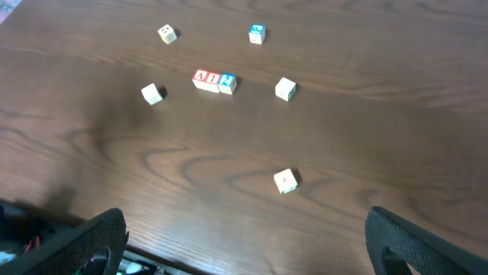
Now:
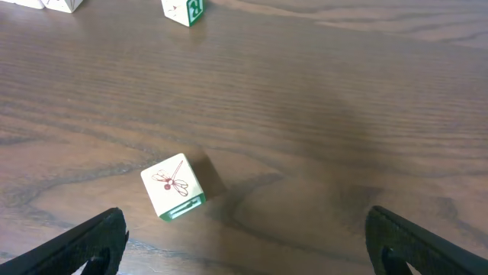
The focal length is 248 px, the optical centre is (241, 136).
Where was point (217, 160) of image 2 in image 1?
[302, 171]
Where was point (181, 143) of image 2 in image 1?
[287, 163]
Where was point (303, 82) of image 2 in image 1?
[346, 134]
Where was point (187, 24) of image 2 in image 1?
[287, 100]
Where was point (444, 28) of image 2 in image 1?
[443, 98]
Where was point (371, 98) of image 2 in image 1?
[383, 144]
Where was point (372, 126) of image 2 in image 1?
[380, 159]
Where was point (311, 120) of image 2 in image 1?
[347, 154]
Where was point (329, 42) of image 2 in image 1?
[364, 109]
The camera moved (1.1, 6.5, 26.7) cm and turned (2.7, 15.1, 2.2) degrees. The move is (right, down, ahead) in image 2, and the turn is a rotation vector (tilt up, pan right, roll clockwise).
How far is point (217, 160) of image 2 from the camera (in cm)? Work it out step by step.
Match in image 1: (302, 171)
Lens distortion: small
Corrected for the turn = (302, 171) rotated by (-2.7, -15.1, -2.2) degrees = (237, 181)
Parallax in y = 181 − 160 = 21 px
Pixels from centre = 181 − 136 = 45 px
Depth = (focal length × move down − pixels from centre × move ahead) ÷ parallax = (248 × 6.5 − 45 × 26.7) ÷ 21 = (1612 − 1201.5) ÷ 21 = 410.5 ÷ 21 = 19.5 cm
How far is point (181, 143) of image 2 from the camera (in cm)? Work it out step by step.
Match in image 1: (287, 163)
Lens distortion: small
Corrected for the turn = (287, 163) rotated by (-2.7, -15.1, -2.2) degrees = (222, 174)
Parallax in x = 222 − 181 = 41 px
Pixels from centre = 222 − 241 = -19 px
Depth = (focal length × move right − pixels from centre × move ahead) ÷ parallax = (248 × 1.1 − (-19) × 26.7) ÷ 41 = (272.8 − (-507.3)) ÷ 41 = 780.1 ÷ 41 = 19.0 cm
